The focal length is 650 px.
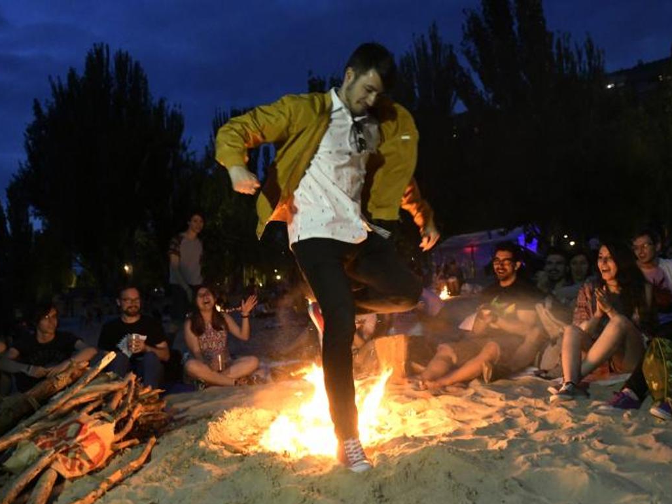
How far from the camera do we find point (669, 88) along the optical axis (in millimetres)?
26077

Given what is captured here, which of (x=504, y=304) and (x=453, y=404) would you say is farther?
(x=504, y=304)

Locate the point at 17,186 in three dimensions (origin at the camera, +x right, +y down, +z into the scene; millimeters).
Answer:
(-15154, -3127, 31147)

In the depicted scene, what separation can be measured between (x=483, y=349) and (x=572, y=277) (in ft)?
8.37

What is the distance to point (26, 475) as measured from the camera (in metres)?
3.05

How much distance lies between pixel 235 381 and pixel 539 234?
18900 mm

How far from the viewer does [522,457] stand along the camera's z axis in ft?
9.93

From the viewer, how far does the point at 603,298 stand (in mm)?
4593

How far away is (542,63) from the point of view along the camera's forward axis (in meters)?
21.9

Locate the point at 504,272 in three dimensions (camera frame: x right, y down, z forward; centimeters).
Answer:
(147, 18, 568)

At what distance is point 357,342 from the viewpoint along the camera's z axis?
262 inches

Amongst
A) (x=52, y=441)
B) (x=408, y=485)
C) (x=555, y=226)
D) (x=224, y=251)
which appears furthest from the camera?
(x=224, y=251)

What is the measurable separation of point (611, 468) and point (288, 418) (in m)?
1.84

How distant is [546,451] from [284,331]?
8944 mm

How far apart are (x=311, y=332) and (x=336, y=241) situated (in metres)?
4.71

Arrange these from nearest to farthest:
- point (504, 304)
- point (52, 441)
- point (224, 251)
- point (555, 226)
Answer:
1. point (52, 441)
2. point (504, 304)
3. point (555, 226)
4. point (224, 251)

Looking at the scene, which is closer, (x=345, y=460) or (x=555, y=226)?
(x=345, y=460)

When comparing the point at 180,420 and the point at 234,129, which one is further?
the point at 180,420

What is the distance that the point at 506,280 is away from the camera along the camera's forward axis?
572cm

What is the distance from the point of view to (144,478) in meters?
3.15

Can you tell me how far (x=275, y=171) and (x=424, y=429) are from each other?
5.53 feet

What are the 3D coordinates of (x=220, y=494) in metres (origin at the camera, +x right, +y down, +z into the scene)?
(-0.51, 1.06, 2.86)

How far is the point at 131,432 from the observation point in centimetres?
372
